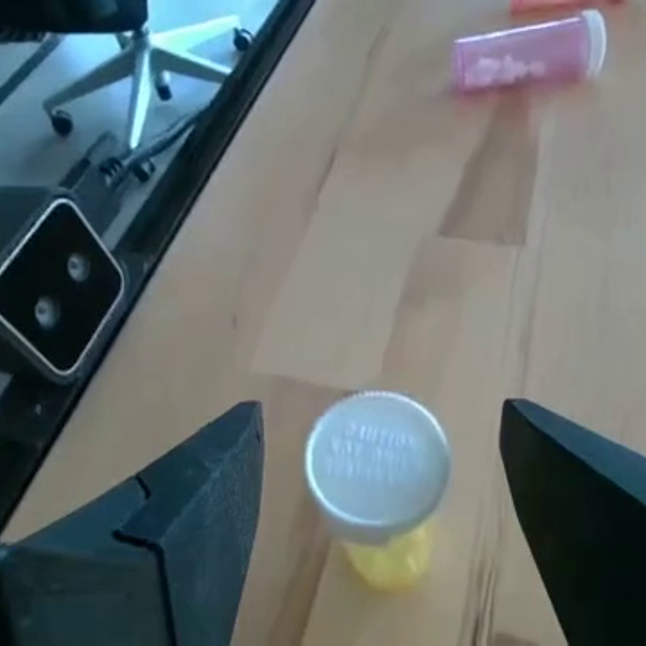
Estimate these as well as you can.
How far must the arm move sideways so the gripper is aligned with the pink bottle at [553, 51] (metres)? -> 0.085 to the right
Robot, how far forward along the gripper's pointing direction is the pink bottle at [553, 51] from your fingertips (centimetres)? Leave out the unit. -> 18.6
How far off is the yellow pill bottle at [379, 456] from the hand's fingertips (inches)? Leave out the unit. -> 0.3
